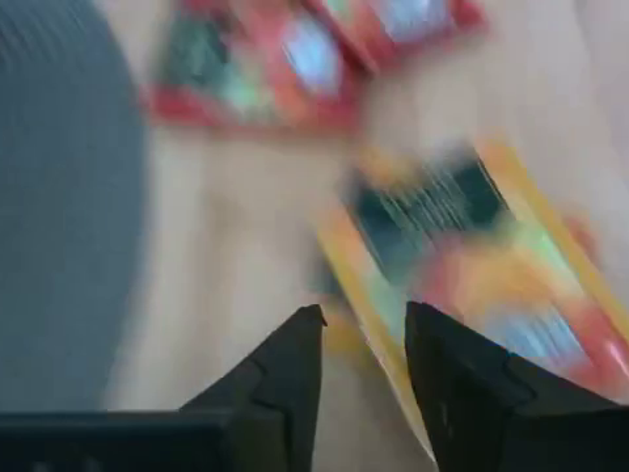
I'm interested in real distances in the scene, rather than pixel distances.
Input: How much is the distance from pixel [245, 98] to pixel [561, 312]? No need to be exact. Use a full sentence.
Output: The real-world distance between pixel [245, 98] and pixel [561, 312] is approximately 12 centimeters.
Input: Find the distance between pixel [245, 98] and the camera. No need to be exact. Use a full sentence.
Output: From the lens, pixel [245, 98] is about 15 centimeters away.
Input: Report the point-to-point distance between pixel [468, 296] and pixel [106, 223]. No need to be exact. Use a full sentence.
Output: The vector from pixel [468, 296] to pixel [106, 223] has a length of 11 centimeters.
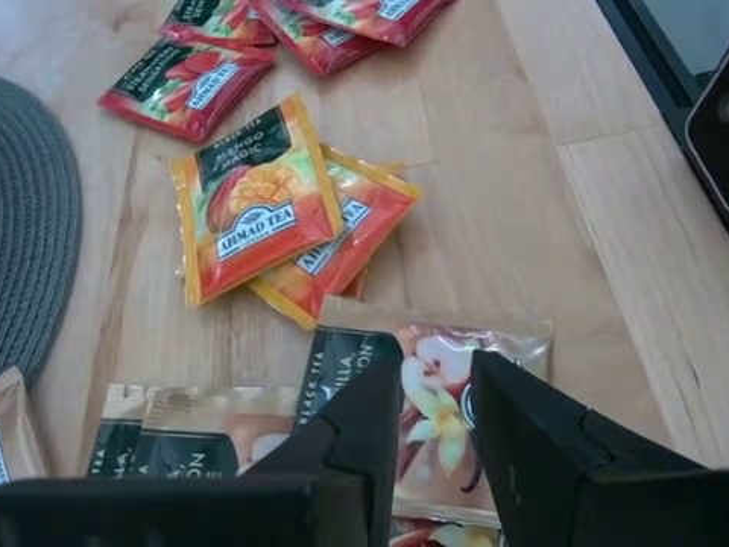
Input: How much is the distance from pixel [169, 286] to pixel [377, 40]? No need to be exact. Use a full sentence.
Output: The real-world distance between pixel [169, 286] and pixel [377, 40] is approximately 15 centimeters.
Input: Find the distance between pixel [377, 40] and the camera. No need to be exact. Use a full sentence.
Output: From the lens, pixel [377, 40] is about 24 centimeters away.
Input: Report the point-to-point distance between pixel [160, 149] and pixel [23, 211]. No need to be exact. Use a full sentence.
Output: The vector from pixel [160, 149] to pixel [23, 211] has a length of 7 centimeters.
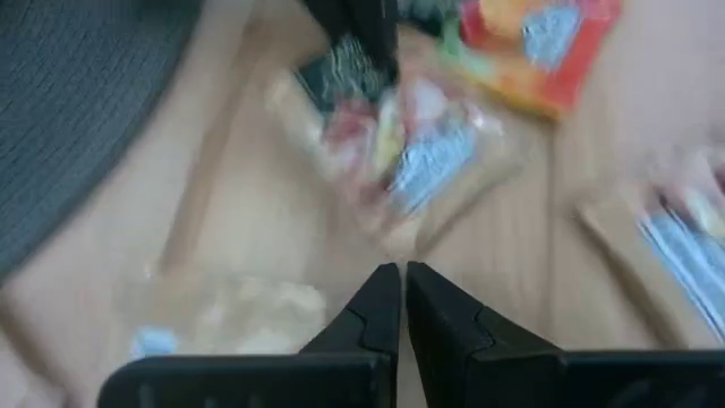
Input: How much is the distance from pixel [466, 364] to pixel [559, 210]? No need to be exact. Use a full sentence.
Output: The real-world distance between pixel [466, 364] and pixel [559, 210] is approximately 7 centimeters.
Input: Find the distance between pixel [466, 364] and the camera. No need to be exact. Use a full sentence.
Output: From the lens, pixel [466, 364] is about 6 centimeters away.
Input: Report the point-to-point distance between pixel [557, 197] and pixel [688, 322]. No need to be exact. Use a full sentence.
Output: The vector from pixel [557, 197] to pixel [688, 322] has a length of 4 centimeters.
